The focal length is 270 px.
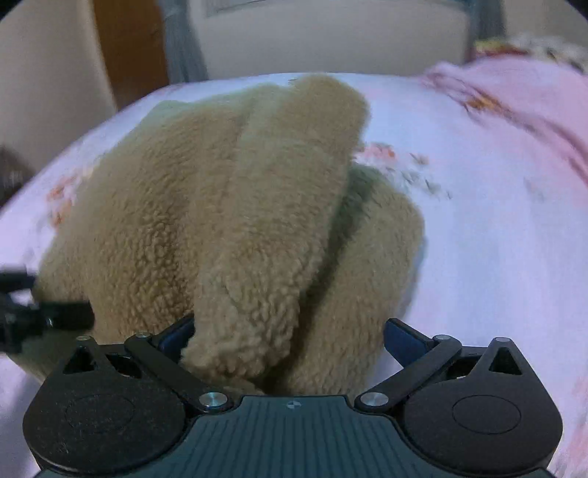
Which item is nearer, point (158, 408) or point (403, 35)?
point (158, 408)

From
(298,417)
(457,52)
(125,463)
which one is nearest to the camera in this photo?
(125,463)

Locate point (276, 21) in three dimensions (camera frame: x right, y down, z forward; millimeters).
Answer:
(-98, -1285, 1082)

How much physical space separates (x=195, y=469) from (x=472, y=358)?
0.086 metres

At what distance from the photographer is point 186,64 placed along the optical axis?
1268 mm

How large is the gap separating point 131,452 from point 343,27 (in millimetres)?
1595

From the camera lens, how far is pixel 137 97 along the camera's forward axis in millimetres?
1587

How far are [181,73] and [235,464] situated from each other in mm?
1845

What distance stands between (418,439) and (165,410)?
55mm

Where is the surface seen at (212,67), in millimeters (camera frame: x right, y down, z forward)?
(-513, -1178, 1357)

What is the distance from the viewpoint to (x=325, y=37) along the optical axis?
1094 millimetres

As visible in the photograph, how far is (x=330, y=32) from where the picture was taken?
1.067 m

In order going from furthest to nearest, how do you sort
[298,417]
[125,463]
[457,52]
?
[457,52]
[298,417]
[125,463]

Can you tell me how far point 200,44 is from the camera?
49.39 inches

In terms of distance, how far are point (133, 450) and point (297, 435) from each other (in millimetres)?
33

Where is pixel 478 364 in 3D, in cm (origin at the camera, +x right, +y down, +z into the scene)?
(5.6, 3.2, 6.6)

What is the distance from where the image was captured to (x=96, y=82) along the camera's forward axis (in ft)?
4.916

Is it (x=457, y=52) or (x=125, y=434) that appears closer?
(x=125, y=434)

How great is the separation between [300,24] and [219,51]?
0.519 meters

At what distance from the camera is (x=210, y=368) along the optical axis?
0.084 meters

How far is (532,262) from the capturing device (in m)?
0.158

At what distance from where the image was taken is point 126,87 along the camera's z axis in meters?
1.533
